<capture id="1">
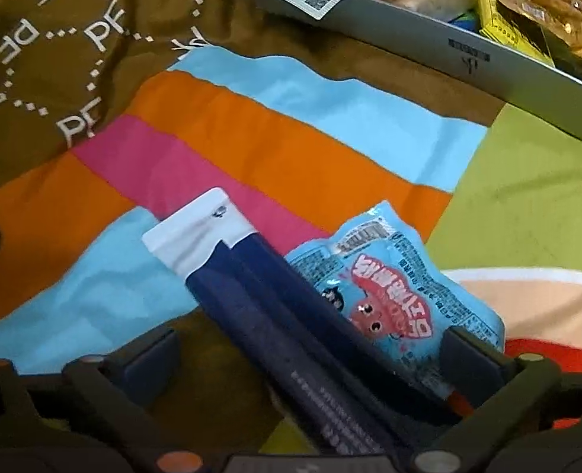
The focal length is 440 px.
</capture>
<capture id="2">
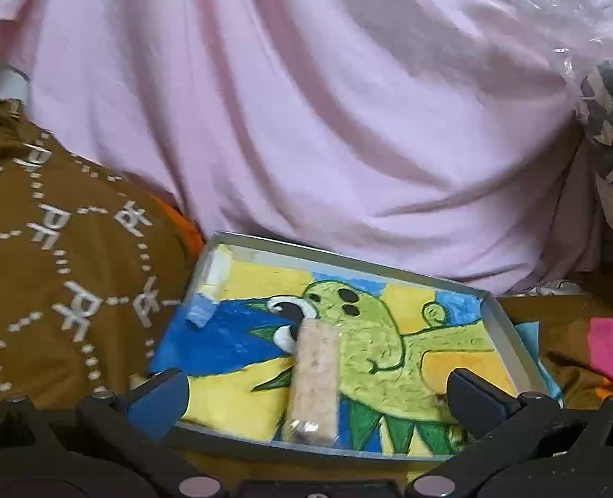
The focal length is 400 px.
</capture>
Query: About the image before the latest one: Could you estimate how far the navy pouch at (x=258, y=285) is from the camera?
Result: 171 mm
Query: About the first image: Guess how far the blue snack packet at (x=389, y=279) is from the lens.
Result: 174 mm
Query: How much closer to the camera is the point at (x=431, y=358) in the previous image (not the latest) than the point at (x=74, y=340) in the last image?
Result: 74 mm
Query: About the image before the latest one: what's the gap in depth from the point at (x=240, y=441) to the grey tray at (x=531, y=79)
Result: 42 mm
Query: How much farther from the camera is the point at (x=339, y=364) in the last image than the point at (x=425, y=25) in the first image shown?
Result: 120 mm
